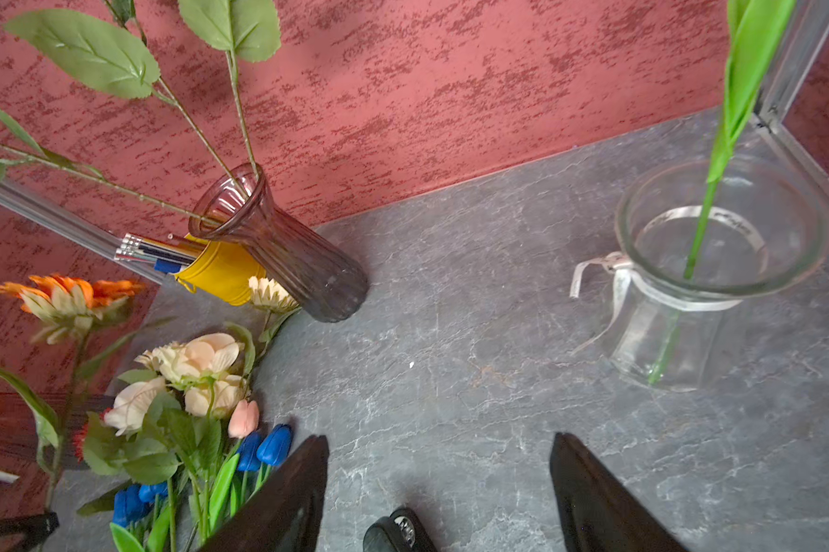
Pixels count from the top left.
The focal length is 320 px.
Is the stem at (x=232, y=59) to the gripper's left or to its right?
left
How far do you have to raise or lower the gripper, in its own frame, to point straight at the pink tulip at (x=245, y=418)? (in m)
down 0.264
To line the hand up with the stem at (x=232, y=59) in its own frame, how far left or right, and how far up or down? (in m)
left 0.183, up 0.122
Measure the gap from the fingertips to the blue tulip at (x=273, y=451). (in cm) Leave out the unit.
38.2
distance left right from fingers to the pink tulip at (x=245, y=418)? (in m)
left 0.258
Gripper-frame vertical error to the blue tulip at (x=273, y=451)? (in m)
down 0.264
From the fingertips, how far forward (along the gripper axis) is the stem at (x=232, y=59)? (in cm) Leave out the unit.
26.6
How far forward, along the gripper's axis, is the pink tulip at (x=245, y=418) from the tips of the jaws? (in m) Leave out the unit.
0.236
